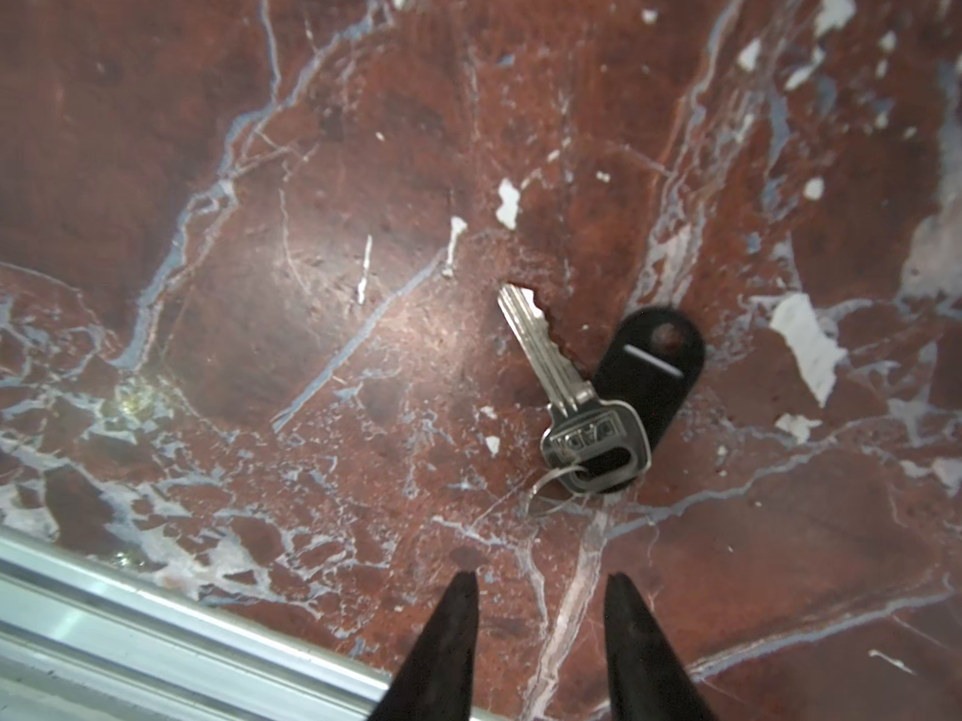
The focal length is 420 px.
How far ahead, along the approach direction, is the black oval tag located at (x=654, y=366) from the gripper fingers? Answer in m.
0.024 m
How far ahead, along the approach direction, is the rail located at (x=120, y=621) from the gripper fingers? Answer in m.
0.028 m
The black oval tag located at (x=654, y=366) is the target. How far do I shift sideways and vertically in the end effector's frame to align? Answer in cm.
right by 2.9 cm; up by 4.1 cm
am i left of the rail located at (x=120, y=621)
no
